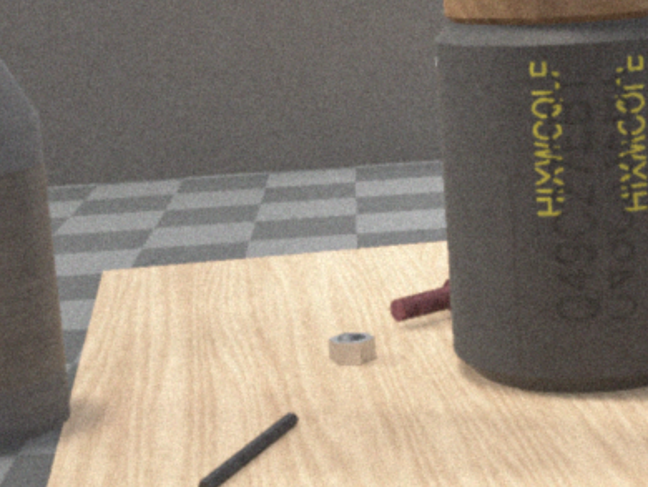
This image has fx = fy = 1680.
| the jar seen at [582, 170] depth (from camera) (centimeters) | 44.4 |
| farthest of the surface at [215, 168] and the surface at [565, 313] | surface at [215, 168] |
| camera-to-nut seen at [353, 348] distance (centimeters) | 50.8 |
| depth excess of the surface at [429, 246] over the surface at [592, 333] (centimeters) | 22.2 |
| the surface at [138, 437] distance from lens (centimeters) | 45.4 |
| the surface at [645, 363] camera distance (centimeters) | 45.5 |
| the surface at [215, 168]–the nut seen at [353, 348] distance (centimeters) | 41.0 |
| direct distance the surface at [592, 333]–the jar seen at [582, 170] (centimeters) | 4.5 |
